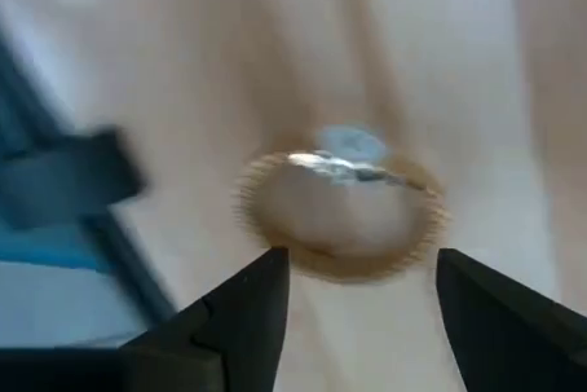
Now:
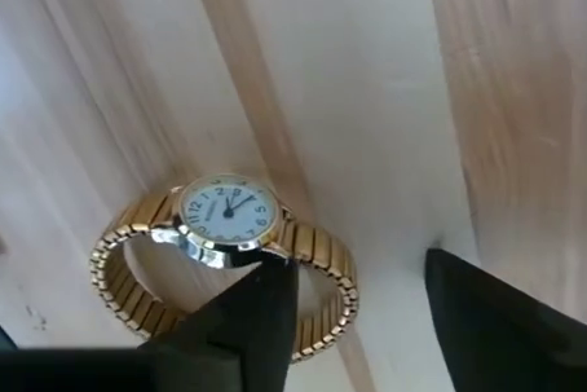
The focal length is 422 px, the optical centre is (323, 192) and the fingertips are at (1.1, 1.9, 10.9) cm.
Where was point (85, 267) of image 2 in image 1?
[230, 192]
